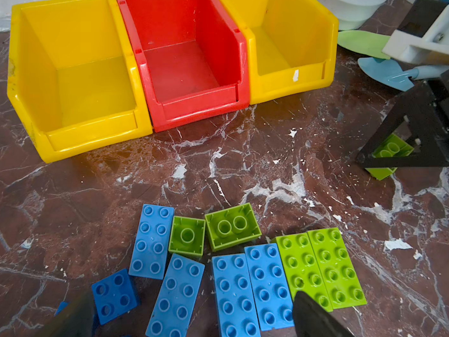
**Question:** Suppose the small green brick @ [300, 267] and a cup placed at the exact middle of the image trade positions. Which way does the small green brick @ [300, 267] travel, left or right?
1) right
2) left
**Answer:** 2)

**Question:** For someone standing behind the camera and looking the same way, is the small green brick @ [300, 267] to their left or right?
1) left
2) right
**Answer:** 2)

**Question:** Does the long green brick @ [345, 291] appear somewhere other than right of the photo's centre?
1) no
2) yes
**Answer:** 1)

